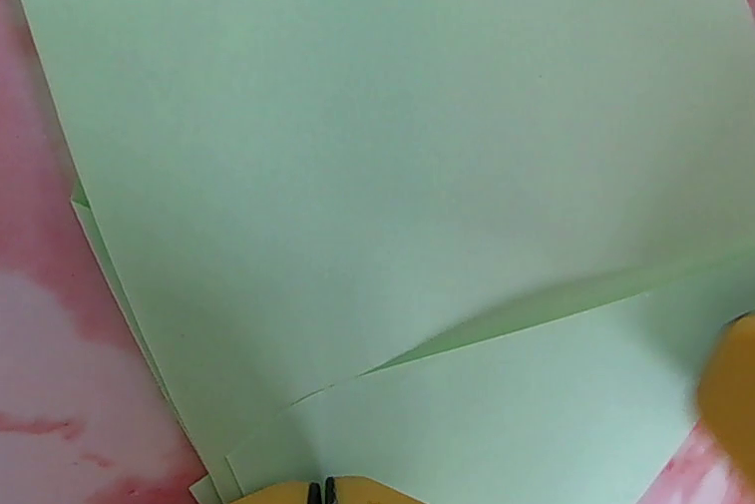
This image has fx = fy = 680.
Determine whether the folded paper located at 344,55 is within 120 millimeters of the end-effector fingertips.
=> Yes.
